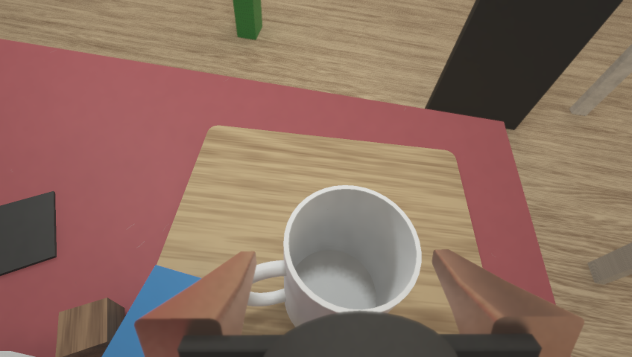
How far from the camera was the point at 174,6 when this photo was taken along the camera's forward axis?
2.152 metres

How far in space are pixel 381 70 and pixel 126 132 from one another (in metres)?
1.767

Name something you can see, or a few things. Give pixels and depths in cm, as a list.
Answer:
- tile [27,232]: 29.3 cm
- mug [343,256]: 30.0 cm
- cube [88,329]: 22.4 cm

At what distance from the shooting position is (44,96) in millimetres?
400

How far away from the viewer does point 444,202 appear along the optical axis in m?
0.351

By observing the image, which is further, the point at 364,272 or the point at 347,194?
the point at 364,272

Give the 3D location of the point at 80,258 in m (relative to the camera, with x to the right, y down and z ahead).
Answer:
(-0.213, 0.073, 0.286)

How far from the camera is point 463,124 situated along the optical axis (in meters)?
0.432

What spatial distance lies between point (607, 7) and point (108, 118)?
1.649 meters

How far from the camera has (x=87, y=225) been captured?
0.304 metres

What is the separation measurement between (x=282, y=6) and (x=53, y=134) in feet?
7.375

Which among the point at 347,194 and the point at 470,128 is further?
the point at 470,128

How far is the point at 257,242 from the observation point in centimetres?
30.6

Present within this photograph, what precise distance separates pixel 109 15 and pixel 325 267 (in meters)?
2.464

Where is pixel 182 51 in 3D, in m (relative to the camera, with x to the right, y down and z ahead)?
(-0.787, -0.751, 1.864)

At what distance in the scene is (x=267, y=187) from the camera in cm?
34.3

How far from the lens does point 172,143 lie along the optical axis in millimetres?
371

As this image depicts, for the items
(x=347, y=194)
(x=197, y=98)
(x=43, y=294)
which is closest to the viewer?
(x=347, y=194)
